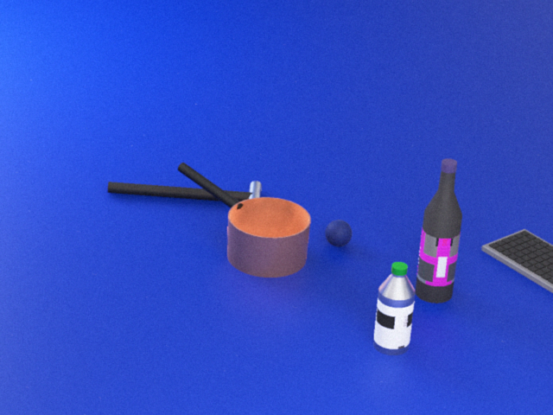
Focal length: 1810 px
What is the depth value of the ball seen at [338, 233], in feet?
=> 12.4
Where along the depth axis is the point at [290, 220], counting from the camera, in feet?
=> 12.4
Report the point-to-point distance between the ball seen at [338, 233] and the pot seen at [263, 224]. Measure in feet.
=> 0.5
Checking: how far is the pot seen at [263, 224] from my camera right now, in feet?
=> 12.5
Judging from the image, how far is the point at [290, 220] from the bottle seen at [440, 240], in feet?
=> 1.2
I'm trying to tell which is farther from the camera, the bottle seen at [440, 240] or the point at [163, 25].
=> point at [163, 25]
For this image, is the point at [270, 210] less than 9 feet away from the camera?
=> nope
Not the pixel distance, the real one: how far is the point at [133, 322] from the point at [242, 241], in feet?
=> 1.0
